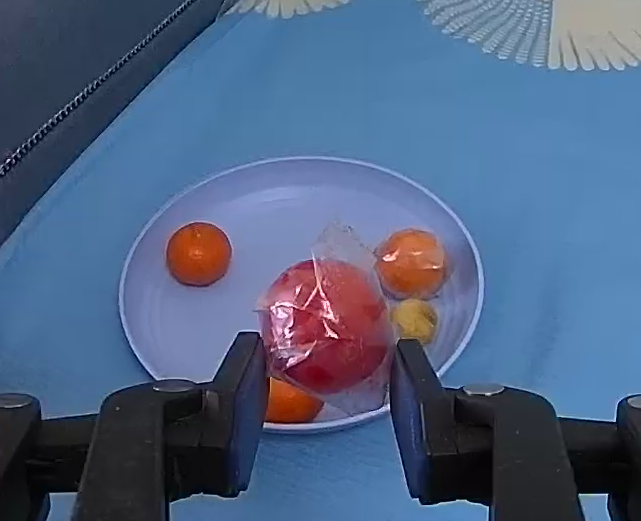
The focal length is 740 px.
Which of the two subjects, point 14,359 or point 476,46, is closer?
point 14,359

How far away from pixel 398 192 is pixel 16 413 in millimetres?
385

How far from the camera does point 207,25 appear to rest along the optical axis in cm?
67.2

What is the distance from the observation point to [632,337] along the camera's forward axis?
1.292 ft

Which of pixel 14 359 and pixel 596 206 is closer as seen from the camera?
pixel 14 359

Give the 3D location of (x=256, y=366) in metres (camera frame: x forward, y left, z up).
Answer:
(0.127, 0.011, -0.018)

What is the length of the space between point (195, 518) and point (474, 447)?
271 mm

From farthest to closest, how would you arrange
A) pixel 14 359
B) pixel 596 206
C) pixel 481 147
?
1. pixel 481 147
2. pixel 596 206
3. pixel 14 359

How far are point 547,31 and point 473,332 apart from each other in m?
0.357

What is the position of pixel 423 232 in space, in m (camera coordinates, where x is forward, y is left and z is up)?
(0.415, -0.057, 0.015)

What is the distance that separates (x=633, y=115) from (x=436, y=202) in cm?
20.5

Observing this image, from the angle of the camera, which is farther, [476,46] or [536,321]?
[476,46]

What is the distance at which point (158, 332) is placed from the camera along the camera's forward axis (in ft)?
1.346

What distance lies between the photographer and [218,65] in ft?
1.993

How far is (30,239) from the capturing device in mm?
457

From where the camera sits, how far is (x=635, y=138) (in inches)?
20.17

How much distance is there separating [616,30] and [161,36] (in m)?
0.401

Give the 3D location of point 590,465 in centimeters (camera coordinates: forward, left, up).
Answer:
(9.2, -3.5, -2.8)

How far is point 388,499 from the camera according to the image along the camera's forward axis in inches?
13.37

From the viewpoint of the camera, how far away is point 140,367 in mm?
395

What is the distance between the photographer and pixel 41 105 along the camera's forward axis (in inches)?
19.07

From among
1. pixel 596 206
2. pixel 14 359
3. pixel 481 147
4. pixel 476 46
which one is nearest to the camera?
pixel 14 359

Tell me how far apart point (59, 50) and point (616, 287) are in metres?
0.402
